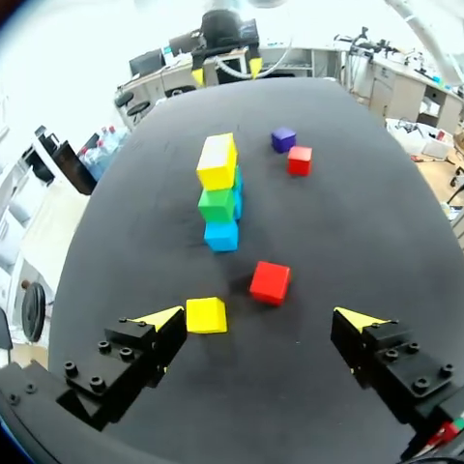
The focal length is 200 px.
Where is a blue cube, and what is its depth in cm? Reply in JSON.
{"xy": [221, 236], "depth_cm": 21.1}
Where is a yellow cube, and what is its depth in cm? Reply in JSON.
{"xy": [206, 318], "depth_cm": 16.8}
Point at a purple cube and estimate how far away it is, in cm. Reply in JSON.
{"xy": [283, 137], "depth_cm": 29.7}
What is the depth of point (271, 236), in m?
0.239
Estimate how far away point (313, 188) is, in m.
0.273
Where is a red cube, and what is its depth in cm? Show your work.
Pixel: (271, 277)
Edges: (252, 278), (287, 287)
Size in the image = √((287 - 252)² + (287 - 278)²) = 36 px
Physical size ≈ 3.3 cm
Distance from the camera = focal length × physical size / size in the image = 200 × 3.3 / 36 = 18.3 cm
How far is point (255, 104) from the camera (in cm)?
44.8
